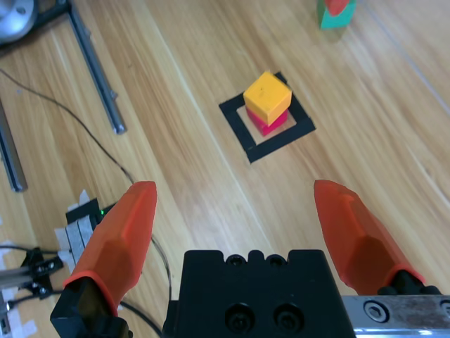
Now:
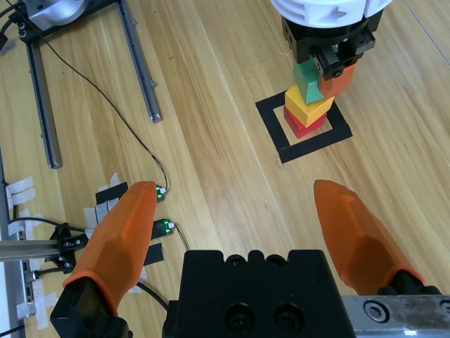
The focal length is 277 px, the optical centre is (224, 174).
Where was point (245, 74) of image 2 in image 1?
[205, 76]
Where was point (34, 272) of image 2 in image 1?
[7, 303]
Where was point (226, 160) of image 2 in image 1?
[195, 166]
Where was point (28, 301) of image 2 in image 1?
[4, 333]
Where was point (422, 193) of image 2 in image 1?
[386, 178]
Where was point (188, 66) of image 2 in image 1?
[148, 73]
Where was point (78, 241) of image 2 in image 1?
[52, 265]
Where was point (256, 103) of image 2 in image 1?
[220, 105]
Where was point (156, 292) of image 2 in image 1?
[137, 308]
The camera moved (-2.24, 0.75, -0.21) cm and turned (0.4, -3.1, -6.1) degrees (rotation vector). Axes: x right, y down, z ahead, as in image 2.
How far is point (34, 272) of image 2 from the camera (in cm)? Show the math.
In image 1: (7, 303)
Lens distortion: small
Corrected for the turn = (7, 303) rotated by (-0.4, 3.1, 6.1) degrees = (18, 278)
Disparity in x = 18 - 34 = -16 px
Pixels from centre = 18 - 224 = -206 px
Depth = (focal length · move right - pixels from centre · move ahead) / disparity = (277 · (-2.24) - (-206) · (-0.21)) / (-16) = (-620.48 - 43.26) / (-16) = -663.74 / (-16) = 41.5 cm
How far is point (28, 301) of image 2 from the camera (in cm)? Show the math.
In image 1: (4, 333)
Lens distortion: small
Corrected for the turn = (4, 333) rotated by (-0.4, 3.1, 6.1) degrees = (12, 306)
Disparity in x = 12 - 28 = -16 px
Pixels from centre = 12 - 224 = -212 px
Depth = (focal length · move right - pixels from centre · move ahead) / disparity = (277 · (-2.24) - (-212) · (-0.21)) / (-16) = (-620.48 - 44.52) / (-16) = -665 / (-16) = 41.6 cm
